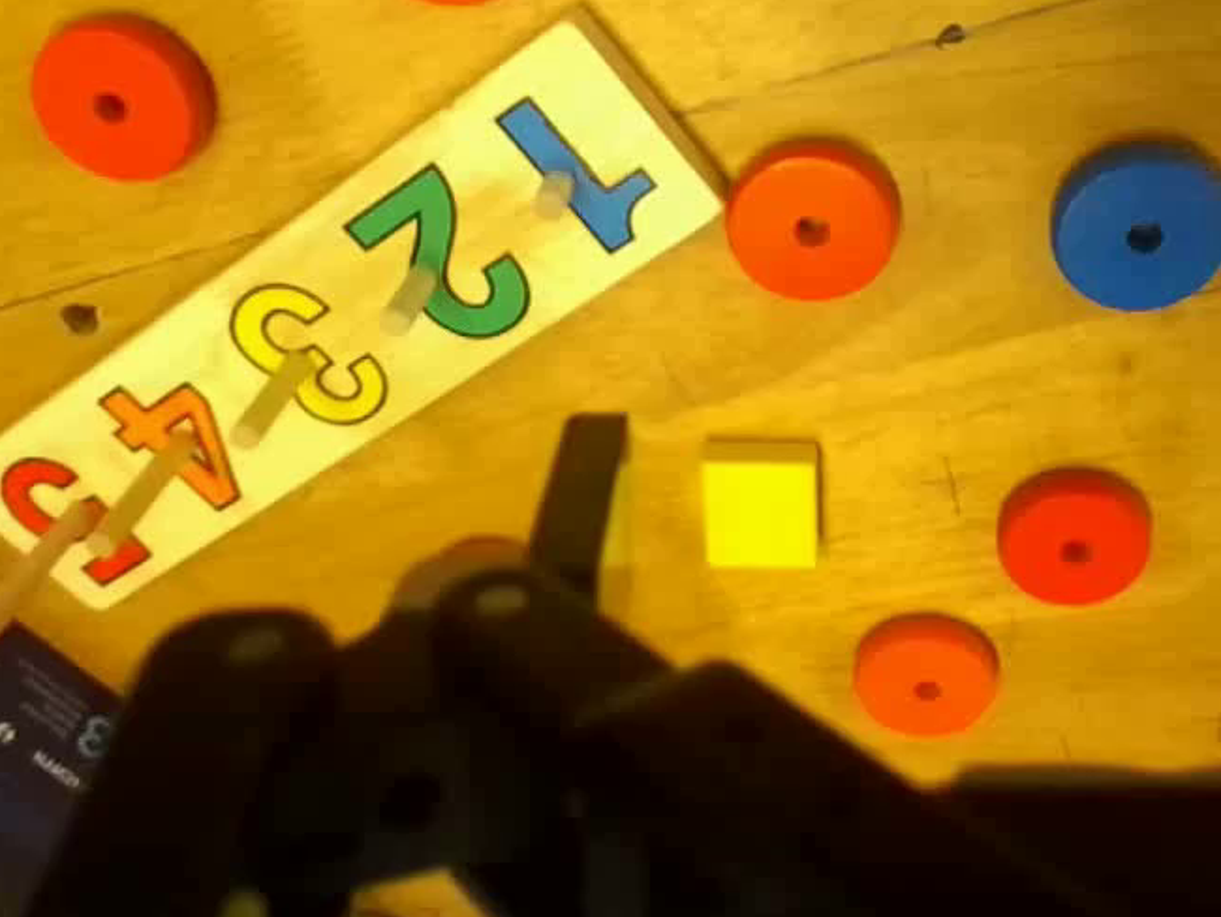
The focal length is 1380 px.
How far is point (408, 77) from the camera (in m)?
0.30
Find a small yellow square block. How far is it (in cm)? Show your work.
Position in the image: (761, 485)
Edges: (703, 504), (818, 504)
Size in pixels = 818 - 703 = 115 px
Actual size ≈ 2.8 cm
Distance = focal length * actual size / size in pixels = 1380 * 2.8 / 115 = 33.6 cm
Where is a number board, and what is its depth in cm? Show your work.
Position in the image: (434, 213)
Edges: (266, 241), (398, 421)
Size in pixels = sqrt((398 - 266)^2 + (421 - 241)^2) = 223 px
Actual size ≈ 5.3 cm
Distance = focal length * actual size / size in pixels = 1380 * 5.3 / 223 = 32.8 cm
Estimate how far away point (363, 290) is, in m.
0.32
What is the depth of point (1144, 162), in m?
0.29
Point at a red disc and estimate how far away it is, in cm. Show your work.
Position in the image: (1079, 513)
Edges: (998, 536), (1150, 536)
Size in pixels = 1150 - 998 = 152 px
Actual size ≈ 3.6 cm
Distance = focal length * actual size / size in pixels = 1380 * 3.6 / 152 = 32.7 cm
